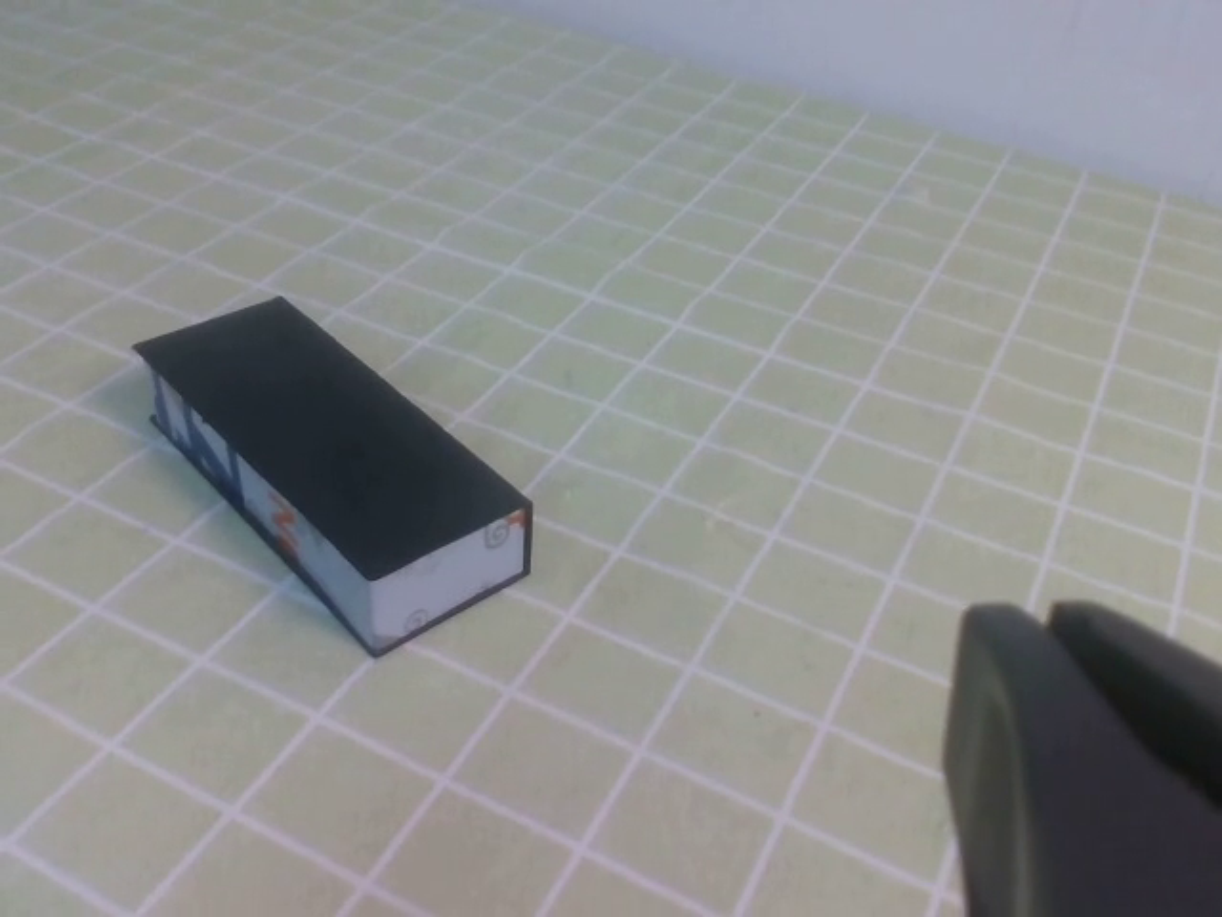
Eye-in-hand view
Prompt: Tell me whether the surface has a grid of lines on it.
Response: Yes, it does.

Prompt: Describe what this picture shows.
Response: A rectangular box with a black top and patterned white sides sits on a pale green surface with a grid of light lines, with dark gripper fingers at the lower right.

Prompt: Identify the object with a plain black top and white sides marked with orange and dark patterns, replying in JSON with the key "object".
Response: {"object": "rectangular box"}

Prompt: Would you mind estimating how wide the case at pixel x=337, y=459 is? (in cm)
Response: 7.2

